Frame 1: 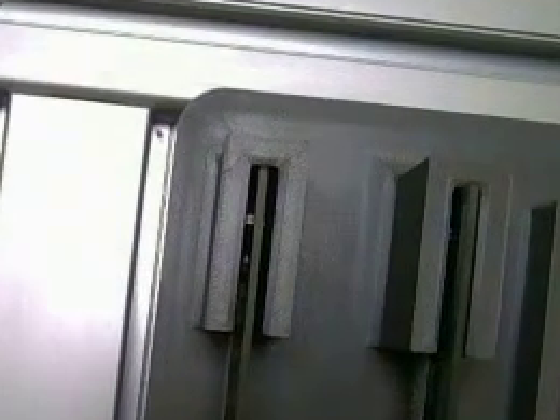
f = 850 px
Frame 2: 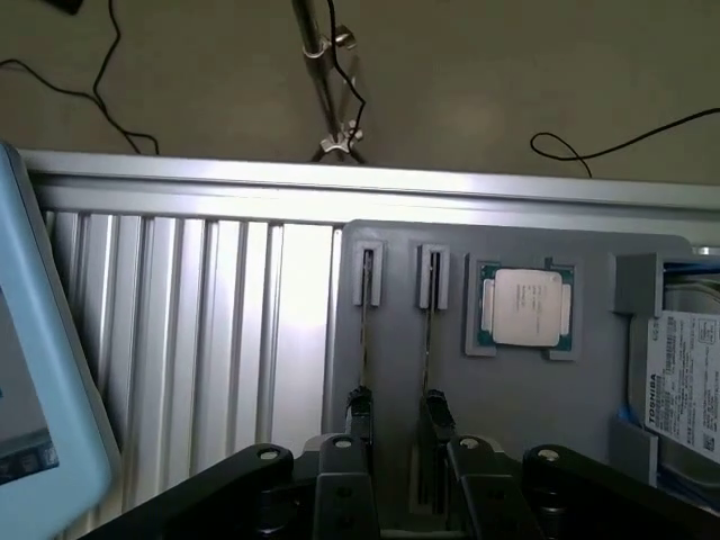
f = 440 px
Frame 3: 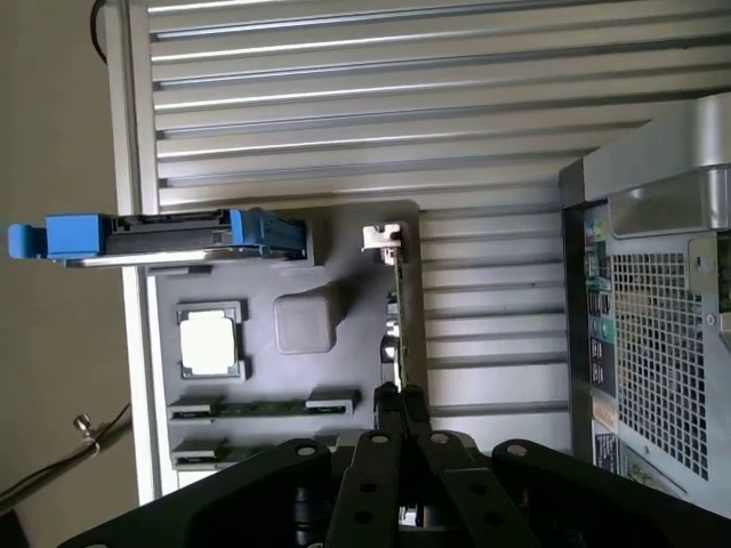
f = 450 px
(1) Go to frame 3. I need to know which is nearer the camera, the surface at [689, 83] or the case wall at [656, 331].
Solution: Of the surface at [689, 83] and the case wall at [656, 331], nearest the camera position is the case wall at [656, 331].
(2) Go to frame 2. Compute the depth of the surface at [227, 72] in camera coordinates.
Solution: The estimated depth of the surface at [227, 72] from the camera is 1164 mm.
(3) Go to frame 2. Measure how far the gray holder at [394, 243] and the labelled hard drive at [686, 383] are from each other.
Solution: distance from the gray holder at [394, 243] to the labelled hard drive at [686, 383] is roughly 158 mm
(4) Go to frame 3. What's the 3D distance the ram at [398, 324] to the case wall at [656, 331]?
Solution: Measured point to point, the ram at [398, 324] and the case wall at [656, 331] are 145 mm apart.
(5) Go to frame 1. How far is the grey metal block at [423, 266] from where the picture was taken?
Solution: The distance between the lens and the grey metal block at [423, 266] is 155 mm.
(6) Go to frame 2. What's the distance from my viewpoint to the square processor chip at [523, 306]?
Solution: The square processor chip at [523, 306] appears at a camera distance of 244 mm.
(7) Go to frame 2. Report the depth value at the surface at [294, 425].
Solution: The estimated depth of the surface at [294, 425] from the camera is 267 mm.
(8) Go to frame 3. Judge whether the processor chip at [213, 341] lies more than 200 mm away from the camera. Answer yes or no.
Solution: Yes
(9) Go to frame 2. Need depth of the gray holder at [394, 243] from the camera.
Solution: As far as I can tell, the gray holder at [394, 243] is 260 mm from the camera.
